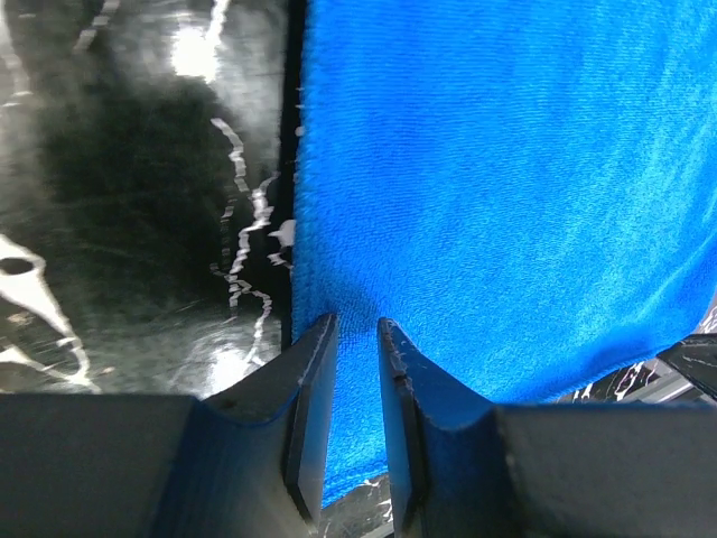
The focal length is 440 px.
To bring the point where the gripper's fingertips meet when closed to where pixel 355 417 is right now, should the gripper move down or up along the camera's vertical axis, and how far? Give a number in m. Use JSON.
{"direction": "down", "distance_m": 0.040}

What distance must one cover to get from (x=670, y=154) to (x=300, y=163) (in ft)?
0.611

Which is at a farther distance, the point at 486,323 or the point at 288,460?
the point at 486,323

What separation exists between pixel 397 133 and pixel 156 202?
7.0cm

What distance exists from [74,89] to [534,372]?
0.234 m

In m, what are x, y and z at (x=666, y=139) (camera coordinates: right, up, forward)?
(0.140, 0.061, 0.198)

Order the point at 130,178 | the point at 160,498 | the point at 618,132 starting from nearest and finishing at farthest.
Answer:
the point at 160,498, the point at 130,178, the point at 618,132

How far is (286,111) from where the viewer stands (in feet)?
0.365

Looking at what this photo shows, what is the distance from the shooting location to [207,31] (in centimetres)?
9.5

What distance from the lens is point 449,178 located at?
0.149 metres

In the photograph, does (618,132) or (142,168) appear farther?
(618,132)

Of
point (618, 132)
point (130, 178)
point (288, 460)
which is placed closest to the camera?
point (288, 460)

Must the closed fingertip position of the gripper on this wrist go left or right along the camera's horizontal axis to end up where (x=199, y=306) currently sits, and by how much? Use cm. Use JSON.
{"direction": "left", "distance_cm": 4.4}

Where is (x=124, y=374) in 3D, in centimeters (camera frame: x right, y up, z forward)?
(-6.8, -2.9, 12.4)

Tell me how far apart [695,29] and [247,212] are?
18.8cm

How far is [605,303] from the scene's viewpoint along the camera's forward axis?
0.240m

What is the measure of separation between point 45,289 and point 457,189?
0.408ft

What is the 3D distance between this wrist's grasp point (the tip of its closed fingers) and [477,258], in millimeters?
60

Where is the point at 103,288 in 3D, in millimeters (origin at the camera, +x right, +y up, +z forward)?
(-65, -4, 110)

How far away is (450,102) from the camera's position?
0.443 ft

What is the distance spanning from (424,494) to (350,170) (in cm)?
9.1

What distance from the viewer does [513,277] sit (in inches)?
7.51

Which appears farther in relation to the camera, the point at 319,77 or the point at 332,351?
the point at 332,351

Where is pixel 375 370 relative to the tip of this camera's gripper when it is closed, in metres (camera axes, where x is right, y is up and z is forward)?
(0.008, -0.019, 0.025)

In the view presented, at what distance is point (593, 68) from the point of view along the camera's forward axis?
0.156 meters

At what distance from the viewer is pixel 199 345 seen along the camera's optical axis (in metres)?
0.132

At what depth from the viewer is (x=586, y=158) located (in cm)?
17.7
